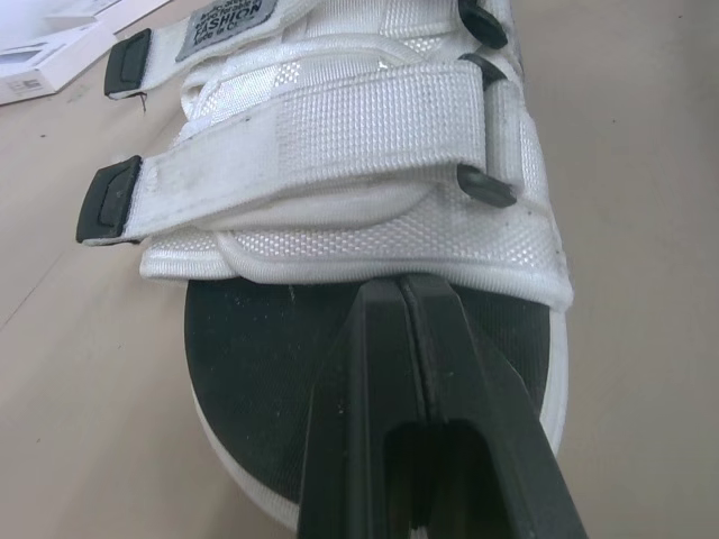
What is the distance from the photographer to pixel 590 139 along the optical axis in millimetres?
139

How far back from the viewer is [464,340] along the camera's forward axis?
65 mm

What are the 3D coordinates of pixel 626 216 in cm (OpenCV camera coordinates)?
(6.8, -1.3, 11.3)

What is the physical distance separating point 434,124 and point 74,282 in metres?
0.152

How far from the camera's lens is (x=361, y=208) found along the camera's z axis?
0.306 ft

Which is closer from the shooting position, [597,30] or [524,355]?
[524,355]

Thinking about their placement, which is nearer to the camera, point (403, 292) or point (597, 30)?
point (403, 292)

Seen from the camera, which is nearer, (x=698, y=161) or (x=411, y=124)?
(x=411, y=124)

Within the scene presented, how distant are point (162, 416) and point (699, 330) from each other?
0.125 metres

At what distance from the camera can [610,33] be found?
0.586ft

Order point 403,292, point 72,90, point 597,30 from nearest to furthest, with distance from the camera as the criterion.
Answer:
point 403,292 < point 597,30 < point 72,90

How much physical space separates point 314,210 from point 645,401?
7.6 centimetres

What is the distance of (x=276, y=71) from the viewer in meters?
0.127

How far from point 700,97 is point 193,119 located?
0.518 ft

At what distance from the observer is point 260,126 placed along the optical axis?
4.06 inches

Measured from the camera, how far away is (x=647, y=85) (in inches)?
5.90

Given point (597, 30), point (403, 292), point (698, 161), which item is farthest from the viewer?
point (597, 30)

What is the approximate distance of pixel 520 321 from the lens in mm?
91

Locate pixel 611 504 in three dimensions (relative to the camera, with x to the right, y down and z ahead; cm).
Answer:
(4.3, 4.0, 7.4)

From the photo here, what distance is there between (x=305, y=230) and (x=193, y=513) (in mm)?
65

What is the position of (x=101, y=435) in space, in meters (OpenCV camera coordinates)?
(-0.068, 0.044, 0.115)

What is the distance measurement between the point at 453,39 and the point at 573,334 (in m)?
0.084

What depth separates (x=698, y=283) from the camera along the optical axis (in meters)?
0.097
